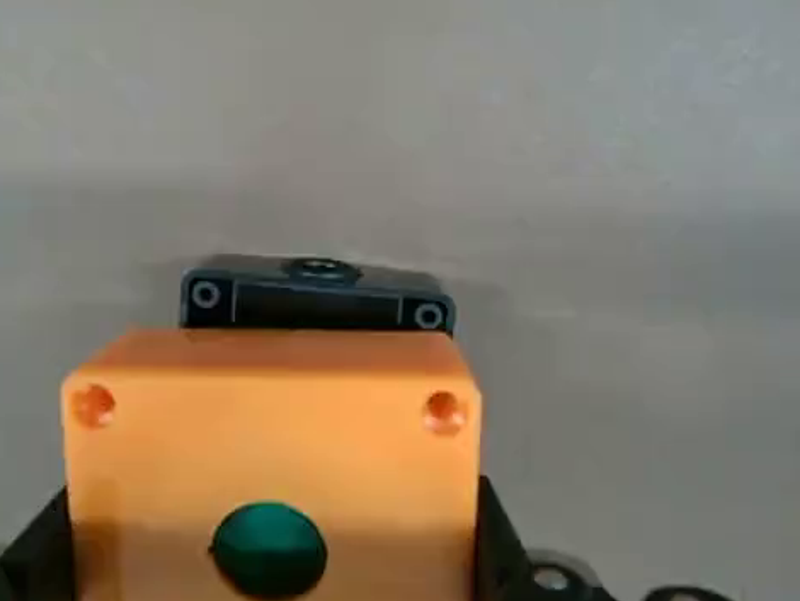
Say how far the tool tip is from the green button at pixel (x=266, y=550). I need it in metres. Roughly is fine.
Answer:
0.03m
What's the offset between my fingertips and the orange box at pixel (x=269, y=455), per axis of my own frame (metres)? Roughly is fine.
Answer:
Left 0.00m, then up 0.02m, then back 0.03m
